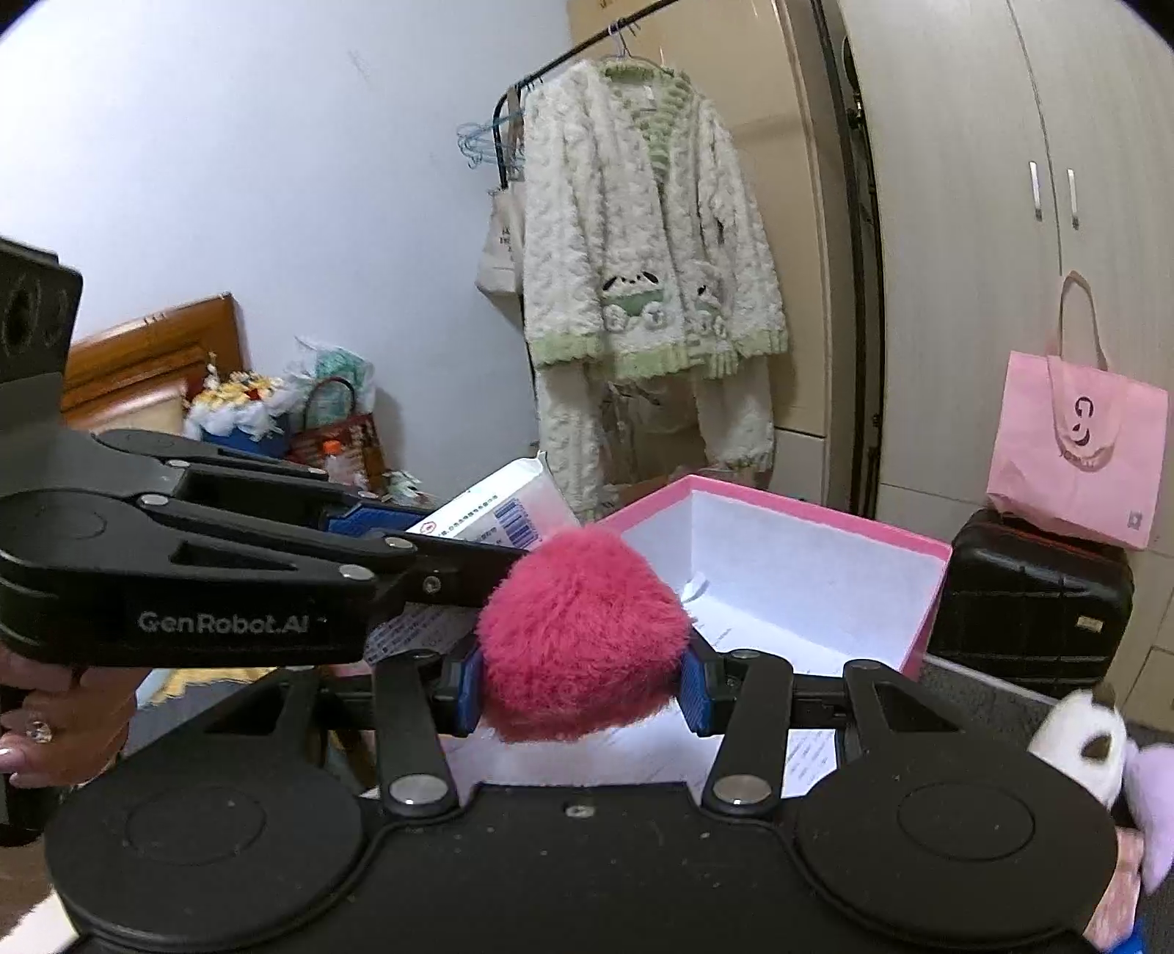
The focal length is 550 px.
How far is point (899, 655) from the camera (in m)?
0.317
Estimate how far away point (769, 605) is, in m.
0.392
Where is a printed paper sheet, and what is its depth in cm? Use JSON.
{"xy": [741, 624], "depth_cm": 40.3}
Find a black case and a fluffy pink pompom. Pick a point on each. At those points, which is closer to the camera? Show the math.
Black case: pixel (1027, 594), depth ≈ 62.2 cm
Fluffy pink pompom: pixel (580, 632), depth ≈ 11.8 cm
Depths: 11.8 < 62.2
Answer: fluffy pink pompom
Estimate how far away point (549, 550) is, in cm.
13.9
